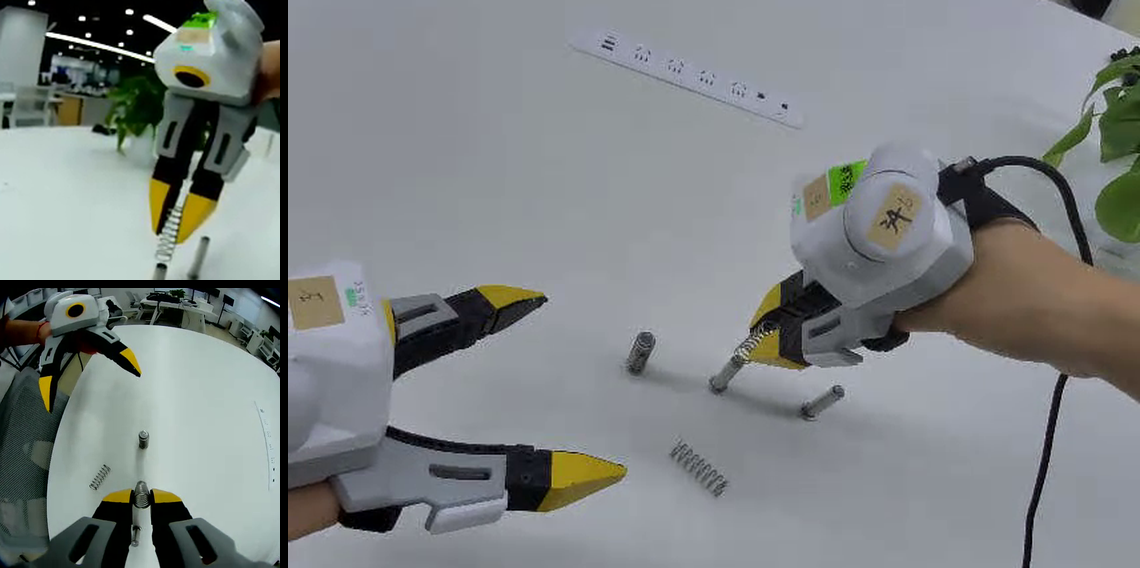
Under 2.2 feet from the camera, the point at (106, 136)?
No.
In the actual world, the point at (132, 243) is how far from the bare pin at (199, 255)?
Looks like 0.4 feet.
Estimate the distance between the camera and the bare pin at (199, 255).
That's 1.0 feet.
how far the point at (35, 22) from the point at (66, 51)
Close to 3.6 feet.
